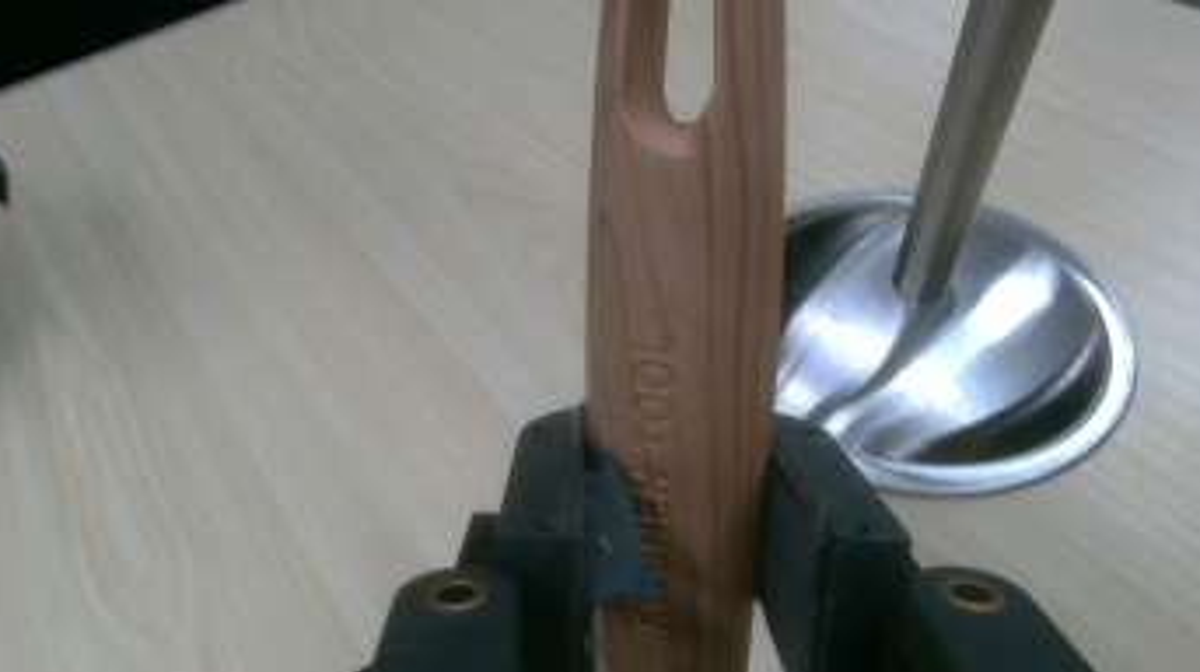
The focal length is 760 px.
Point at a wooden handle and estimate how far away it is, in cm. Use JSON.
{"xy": [687, 176], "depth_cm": 7.9}
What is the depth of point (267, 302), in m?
0.313
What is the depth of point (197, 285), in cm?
32.5
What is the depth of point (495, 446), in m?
0.260
